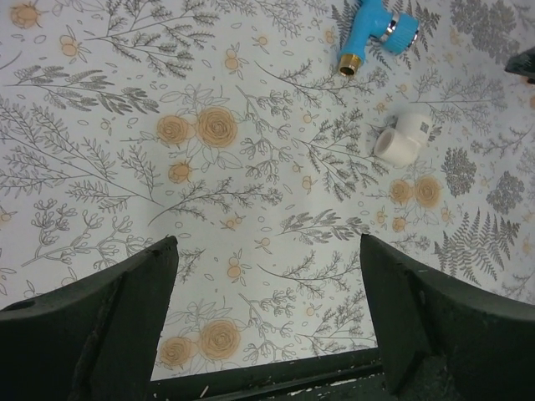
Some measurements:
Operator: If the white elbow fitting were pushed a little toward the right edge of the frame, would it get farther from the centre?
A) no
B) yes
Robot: B) yes
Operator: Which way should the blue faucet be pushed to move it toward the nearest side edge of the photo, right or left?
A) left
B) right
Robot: B) right
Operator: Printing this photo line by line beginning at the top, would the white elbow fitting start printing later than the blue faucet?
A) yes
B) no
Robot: A) yes
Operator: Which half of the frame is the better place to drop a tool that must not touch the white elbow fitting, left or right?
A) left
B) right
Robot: A) left
